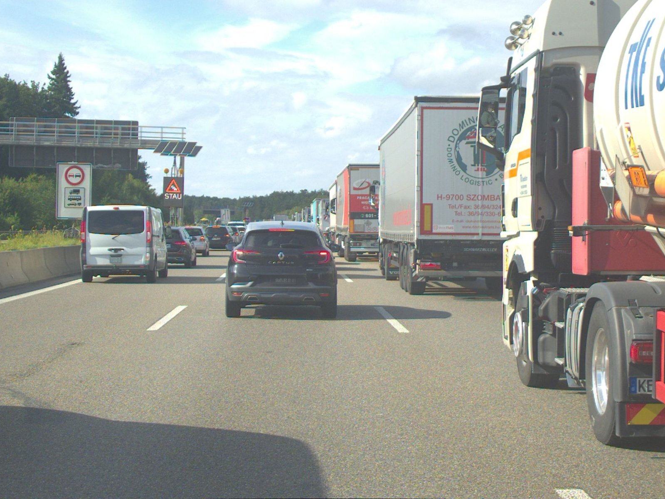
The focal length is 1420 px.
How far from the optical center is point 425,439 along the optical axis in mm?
10159

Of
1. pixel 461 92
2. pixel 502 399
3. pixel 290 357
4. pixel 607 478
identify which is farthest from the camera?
pixel 461 92

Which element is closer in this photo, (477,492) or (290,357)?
(477,492)

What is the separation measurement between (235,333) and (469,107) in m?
10.1

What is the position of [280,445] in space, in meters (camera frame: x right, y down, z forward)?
(-0.35, 1.33, 9.74)

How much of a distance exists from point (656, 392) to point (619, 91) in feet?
7.91

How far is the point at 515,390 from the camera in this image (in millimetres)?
13118

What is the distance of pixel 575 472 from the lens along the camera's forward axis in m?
8.81

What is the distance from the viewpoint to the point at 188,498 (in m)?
7.83

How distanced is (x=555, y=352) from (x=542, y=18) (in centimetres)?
308

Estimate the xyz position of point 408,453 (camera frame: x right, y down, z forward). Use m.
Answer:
(0.51, 1.35, 9.51)

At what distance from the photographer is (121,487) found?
8116mm

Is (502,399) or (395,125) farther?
(395,125)

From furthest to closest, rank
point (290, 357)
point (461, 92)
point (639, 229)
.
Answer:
1. point (461, 92)
2. point (290, 357)
3. point (639, 229)

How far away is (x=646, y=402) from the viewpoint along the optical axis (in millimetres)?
9093

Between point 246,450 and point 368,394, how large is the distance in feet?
11.3

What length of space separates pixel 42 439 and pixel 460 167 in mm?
18725

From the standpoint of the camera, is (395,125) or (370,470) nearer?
(370,470)

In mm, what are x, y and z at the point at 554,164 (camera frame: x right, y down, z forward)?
(1972, -746, 12651)

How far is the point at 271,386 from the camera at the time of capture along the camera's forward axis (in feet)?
43.4

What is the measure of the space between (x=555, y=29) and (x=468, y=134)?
15.4 meters

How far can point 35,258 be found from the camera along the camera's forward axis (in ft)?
119

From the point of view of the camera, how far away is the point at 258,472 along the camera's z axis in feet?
28.5
